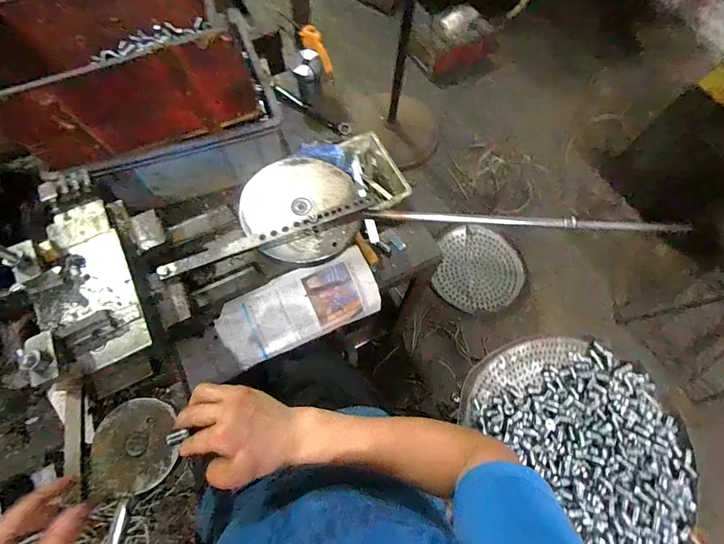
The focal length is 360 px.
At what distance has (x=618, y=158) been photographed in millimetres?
1742

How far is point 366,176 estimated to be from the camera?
0.751 metres

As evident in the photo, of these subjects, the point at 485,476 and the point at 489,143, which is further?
the point at 489,143

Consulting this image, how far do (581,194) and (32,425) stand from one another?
6.525ft

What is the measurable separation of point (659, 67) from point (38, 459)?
2675 millimetres

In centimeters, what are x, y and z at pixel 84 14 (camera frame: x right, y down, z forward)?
(-49.5, -45.9, 65.1)

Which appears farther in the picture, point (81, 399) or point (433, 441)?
point (81, 399)

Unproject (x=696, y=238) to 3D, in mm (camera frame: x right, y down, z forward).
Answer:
(1387, -139, 1510)

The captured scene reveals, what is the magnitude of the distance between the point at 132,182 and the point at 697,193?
79.16 inches

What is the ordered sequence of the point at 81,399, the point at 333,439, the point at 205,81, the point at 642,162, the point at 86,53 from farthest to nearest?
the point at 642,162, the point at 86,53, the point at 205,81, the point at 81,399, the point at 333,439

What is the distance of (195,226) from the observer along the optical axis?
604 mm

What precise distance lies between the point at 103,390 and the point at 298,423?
0.275m

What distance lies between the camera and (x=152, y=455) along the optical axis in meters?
0.426

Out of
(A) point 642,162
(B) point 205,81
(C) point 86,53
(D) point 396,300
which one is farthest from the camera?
(A) point 642,162

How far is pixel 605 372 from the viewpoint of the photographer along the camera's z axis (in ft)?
2.187

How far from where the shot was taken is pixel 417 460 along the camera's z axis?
0.364 m

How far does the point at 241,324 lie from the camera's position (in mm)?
619

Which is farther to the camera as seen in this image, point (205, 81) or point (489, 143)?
point (489, 143)

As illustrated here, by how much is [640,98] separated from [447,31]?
3.466 ft

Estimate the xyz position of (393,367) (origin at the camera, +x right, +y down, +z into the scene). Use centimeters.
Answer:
(11.7, 35.0, 134.3)

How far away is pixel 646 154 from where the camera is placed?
1641 millimetres

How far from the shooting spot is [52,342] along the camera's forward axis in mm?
402

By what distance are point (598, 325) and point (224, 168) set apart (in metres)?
1.551
